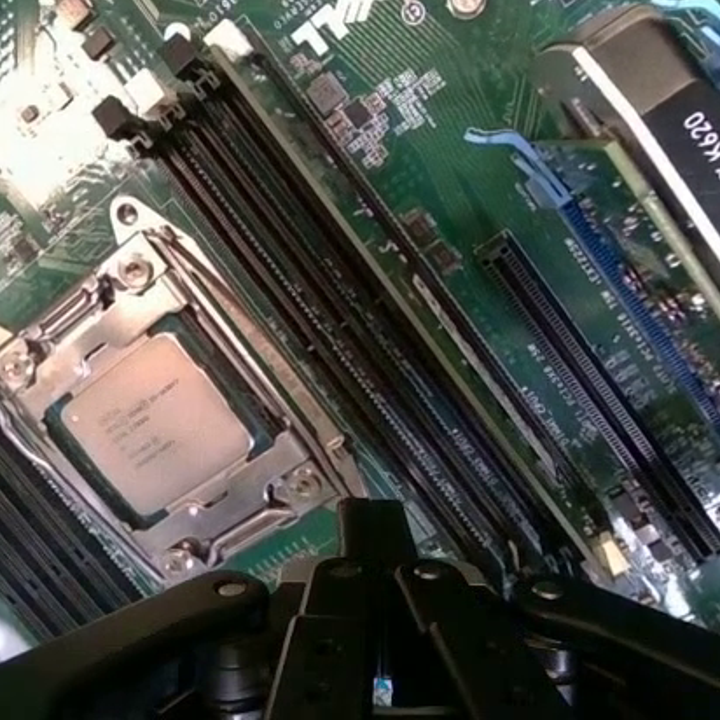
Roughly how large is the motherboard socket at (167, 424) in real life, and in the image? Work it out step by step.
Actual span ≈ 8.2 cm
Endpoints: (67, 294), (256, 539)
Apparent span = √((256 − 67)² + (539 − 294)²) = 309 px
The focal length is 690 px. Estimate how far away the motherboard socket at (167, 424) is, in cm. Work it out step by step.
Distance from the camera = focal length × actual span / apparent span = 690 × 8.2 / 309 = 18.3 cm
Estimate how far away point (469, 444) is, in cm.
17.0
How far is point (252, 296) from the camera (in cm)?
17.1
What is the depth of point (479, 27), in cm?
14.8
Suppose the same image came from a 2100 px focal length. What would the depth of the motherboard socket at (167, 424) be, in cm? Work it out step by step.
Distance from the camera = focal length × actual span / apparent span = 2100 × 8.2 / 309 = 55.7 cm
